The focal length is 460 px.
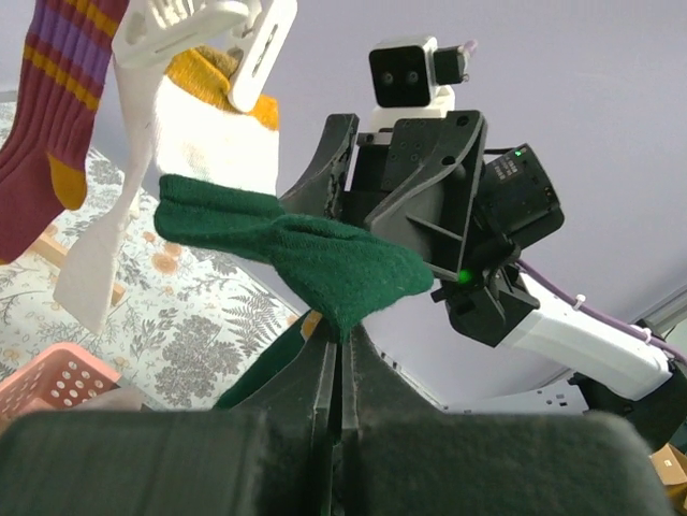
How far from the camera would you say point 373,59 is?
1.030 ft

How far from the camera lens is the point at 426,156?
27.3cm

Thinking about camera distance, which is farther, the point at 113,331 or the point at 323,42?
the point at 323,42

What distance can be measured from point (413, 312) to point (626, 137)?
0.436 metres

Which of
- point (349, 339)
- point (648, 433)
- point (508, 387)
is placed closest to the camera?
point (349, 339)

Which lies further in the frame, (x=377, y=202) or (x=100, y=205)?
(x=100, y=205)

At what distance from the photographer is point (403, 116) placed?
0.321m

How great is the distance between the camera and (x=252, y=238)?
14.6cm

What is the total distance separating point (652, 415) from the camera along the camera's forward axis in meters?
0.450

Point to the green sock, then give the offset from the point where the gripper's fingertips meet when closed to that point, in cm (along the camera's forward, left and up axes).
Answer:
[319,258], offset (-1.3, 0.6, 2.0)

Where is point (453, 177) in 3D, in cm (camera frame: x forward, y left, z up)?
(26.6, -6.4, 4.6)

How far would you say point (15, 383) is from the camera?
38.1 cm

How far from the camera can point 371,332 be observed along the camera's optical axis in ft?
2.929

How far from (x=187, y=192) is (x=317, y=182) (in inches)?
4.69

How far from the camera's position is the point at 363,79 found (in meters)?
0.705

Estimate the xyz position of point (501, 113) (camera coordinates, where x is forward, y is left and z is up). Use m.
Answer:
(0.675, -0.233, 0.212)

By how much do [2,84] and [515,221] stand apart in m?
0.814

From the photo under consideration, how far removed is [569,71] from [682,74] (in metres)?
0.140
